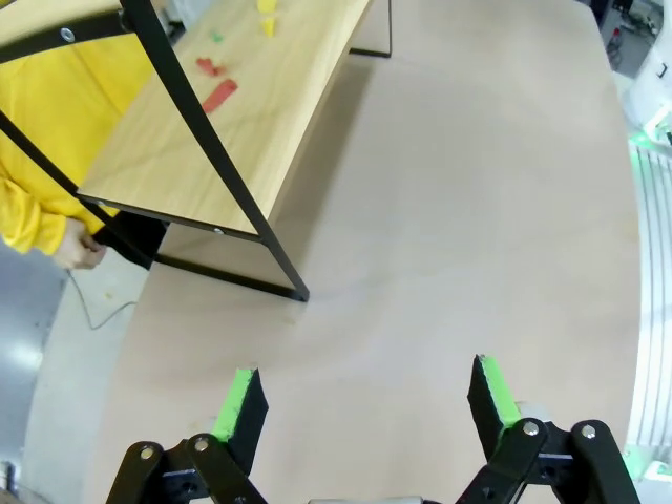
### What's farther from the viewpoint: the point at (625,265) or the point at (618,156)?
the point at (618,156)

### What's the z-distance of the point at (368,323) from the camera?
approx. 38.7cm

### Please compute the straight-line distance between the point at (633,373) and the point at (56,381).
approx. 185.5cm

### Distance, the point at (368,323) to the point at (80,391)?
approx. 146.3cm

